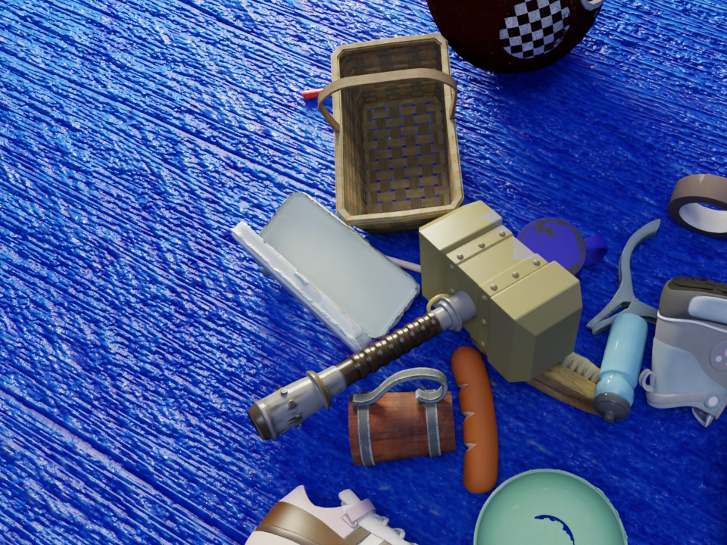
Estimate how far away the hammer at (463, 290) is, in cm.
69.7
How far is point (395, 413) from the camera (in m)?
0.719
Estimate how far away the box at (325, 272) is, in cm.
80.4
